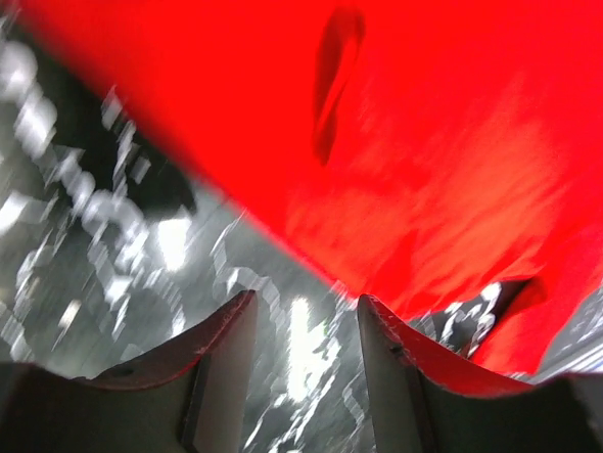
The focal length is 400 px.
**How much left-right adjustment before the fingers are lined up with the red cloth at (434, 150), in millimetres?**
Right by 70 millimetres

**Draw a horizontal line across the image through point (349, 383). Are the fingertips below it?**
No

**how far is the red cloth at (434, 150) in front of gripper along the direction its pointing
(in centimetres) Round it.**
Approx. 10 centimetres

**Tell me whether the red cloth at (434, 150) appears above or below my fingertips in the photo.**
Above

